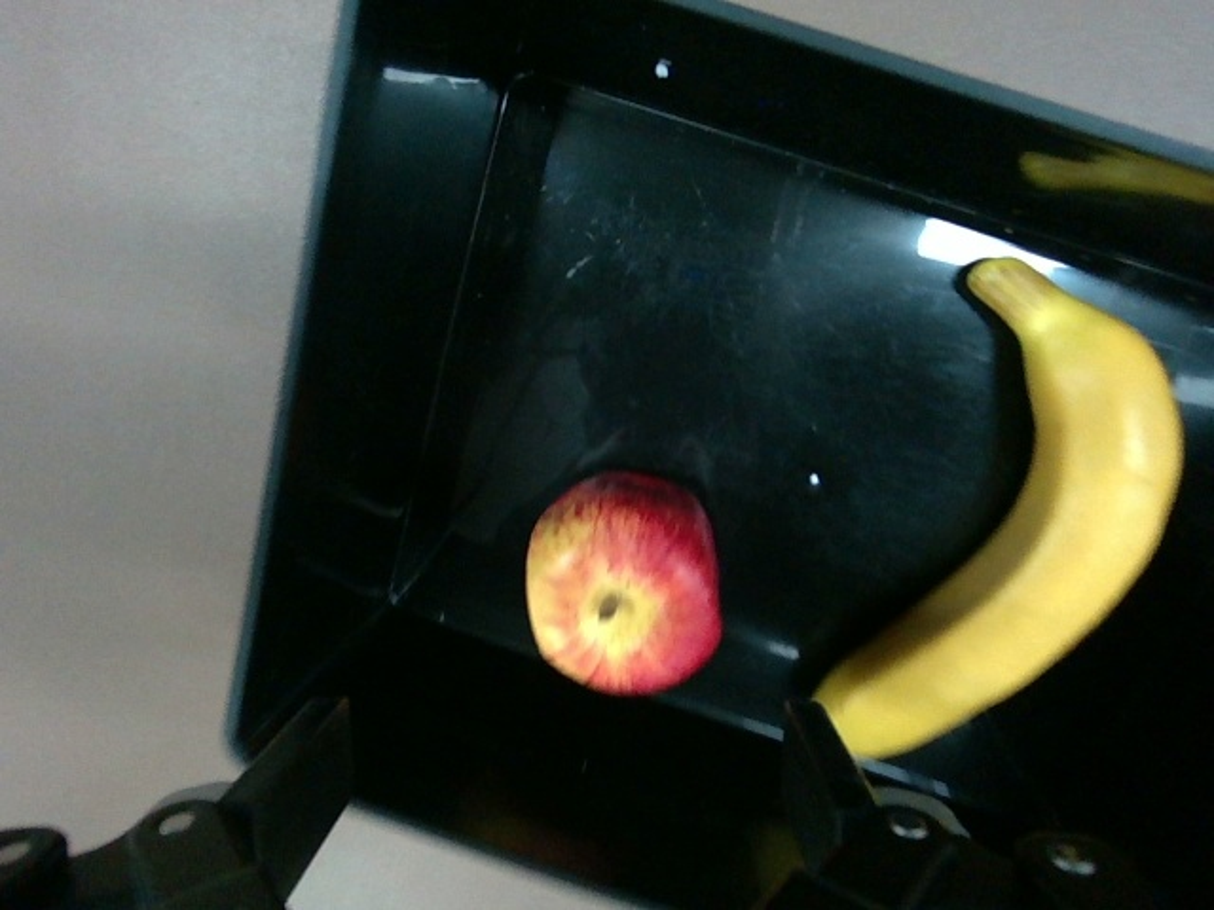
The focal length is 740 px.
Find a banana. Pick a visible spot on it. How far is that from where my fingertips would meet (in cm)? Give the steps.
Where the fingertips would meet: pixel (566, 741), depth ≈ 16.4 cm
Banana: pixel (1063, 550), depth ≈ 23.7 cm
Ahead = object depth - fingertip depth = 23.7 - 16.4 = 7.3 cm
Right of the fingertips ≈ 15.7 cm
Down from the fingertips ≈ -3.4 cm
Distance = √(ahead² + right² + down²) = √(7.3² + 15.7² + (-3.4)²) = 17.6 cm
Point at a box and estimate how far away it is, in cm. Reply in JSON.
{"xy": [759, 323], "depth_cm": 26.4}
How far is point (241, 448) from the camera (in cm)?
30.9
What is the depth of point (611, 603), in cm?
23.2
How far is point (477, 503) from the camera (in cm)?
29.9
